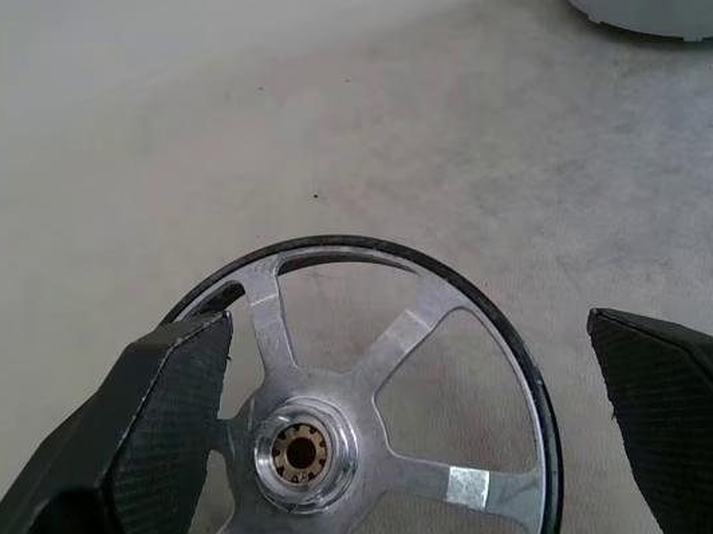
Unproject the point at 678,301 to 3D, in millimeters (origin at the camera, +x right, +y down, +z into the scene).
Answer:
(74, 8, 119)

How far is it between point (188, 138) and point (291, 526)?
0.440ft

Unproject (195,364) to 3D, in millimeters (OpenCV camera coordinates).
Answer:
(-24, 15, 78)

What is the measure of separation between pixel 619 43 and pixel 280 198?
0.431 feet

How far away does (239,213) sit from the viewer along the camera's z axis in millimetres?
151

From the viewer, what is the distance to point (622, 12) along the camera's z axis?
6.96 inches

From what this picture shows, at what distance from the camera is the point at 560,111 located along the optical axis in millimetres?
164

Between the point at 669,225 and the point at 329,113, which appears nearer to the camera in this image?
the point at 669,225

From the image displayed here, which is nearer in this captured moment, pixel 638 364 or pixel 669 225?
pixel 638 364

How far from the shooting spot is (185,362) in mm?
76

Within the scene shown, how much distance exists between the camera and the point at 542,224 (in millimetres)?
137

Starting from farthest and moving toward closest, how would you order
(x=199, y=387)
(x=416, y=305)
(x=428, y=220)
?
1. (x=428, y=220)
2. (x=416, y=305)
3. (x=199, y=387)

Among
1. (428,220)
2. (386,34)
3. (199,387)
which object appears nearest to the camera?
(199,387)

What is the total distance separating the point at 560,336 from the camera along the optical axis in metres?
0.113

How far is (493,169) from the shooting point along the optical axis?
0.152 meters

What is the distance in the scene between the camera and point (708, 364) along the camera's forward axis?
0.068 metres

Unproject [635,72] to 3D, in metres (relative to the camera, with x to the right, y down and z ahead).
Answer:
(0.092, -0.064, 0.172)

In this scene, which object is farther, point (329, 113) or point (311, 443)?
point (329, 113)

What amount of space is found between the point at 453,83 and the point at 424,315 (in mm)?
105

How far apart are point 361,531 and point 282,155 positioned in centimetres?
11.4

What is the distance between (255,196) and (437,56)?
0.087 metres

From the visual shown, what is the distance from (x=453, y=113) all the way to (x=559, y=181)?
4.3 centimetres

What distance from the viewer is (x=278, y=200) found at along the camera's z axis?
153 mm
